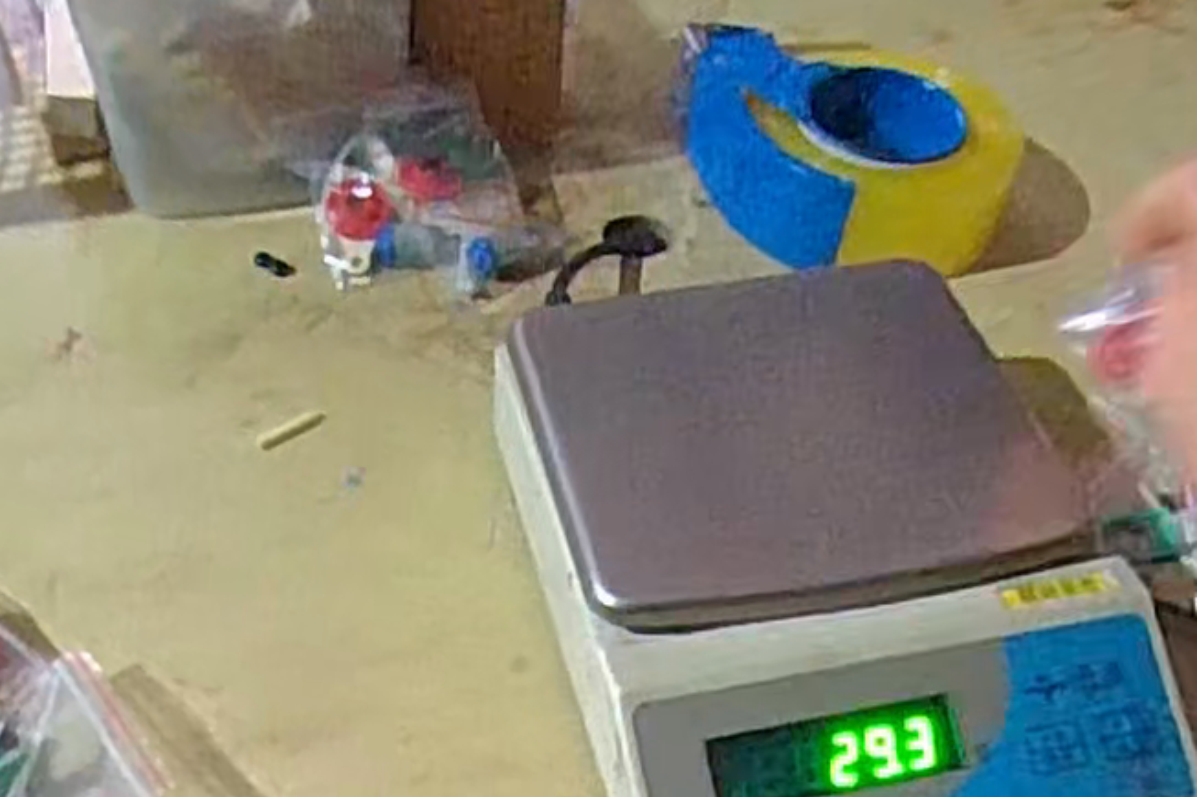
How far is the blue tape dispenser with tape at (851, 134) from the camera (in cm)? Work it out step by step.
Opposite edges: (681, 125), (1015, 181)
Real size ≈ 17.4 cm
Apparent size = √((1015 − 681)² + (181 − 125)²) = 339 px
Focal length ≈ 1270 px
Depth = focal length × real size ÷ apparent size = 1270 × 17.4 ÷ 339 = 65.2 cm
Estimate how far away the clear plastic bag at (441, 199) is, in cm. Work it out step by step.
Opposite edges: (318, 233), (566, 235)
Real size ≈ 12.3 cm
Apparent size = √((566 − 318)² + (235 − 233)²) = 248 px
Depth = focal length × real size ÷ apparent size = 1270 × 12.3 ÷ 248 = 63.0 cm
